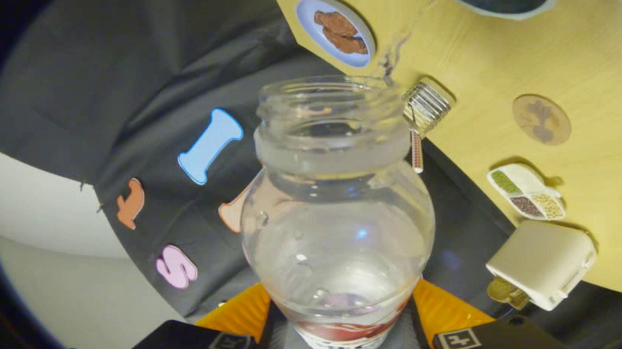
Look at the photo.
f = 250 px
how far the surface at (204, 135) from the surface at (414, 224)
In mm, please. I'd say 879 mm.
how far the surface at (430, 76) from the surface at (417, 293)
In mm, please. I'd say 380 mm.
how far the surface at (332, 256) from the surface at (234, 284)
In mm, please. I'd say 853 mm.
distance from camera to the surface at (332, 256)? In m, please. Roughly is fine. The camera is 0.07 m from the surface at (332, 256).
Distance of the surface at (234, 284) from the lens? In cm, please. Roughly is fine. Around 76 cm.
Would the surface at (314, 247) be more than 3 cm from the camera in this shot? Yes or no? yes
